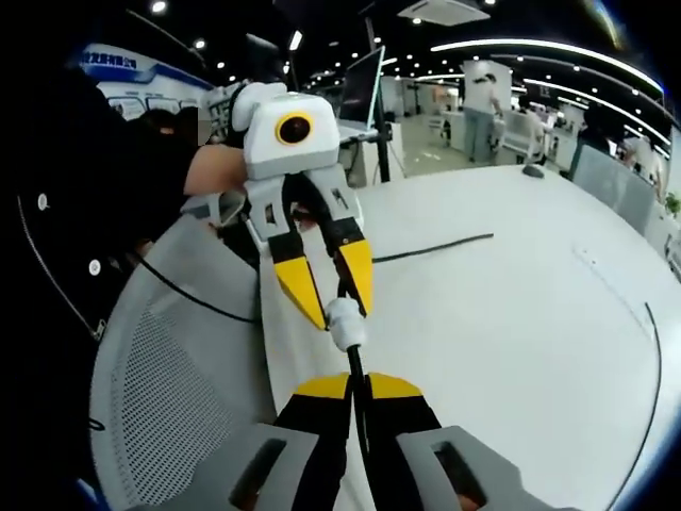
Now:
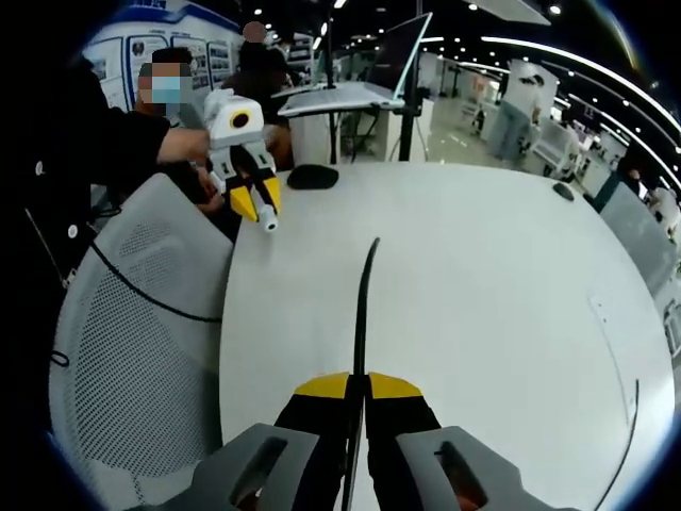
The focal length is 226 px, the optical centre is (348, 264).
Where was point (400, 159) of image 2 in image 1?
[382, 182]
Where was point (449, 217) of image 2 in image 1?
[434, 217]
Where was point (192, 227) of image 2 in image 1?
[222, 258]
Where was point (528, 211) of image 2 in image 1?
[501, 196]
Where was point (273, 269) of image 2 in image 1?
hidden
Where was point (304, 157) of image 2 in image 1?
hidden
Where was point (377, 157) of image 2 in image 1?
[358, 186]
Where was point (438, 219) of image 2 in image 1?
[425, 220]
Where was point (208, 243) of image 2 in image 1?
[237, 271]
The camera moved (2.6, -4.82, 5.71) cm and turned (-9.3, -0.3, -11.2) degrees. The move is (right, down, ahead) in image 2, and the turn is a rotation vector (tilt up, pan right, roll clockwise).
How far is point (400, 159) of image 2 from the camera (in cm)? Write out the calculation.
Match in image 1: (382, 182)
Lens distortion: too large to triangulate
Estimated depth ≈ 64.8 cm
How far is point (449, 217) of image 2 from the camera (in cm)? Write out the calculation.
Match in image 1: (434, 217)
Lens distortion: too large to triangulate
Estimated depth ≈ 35.4 cm
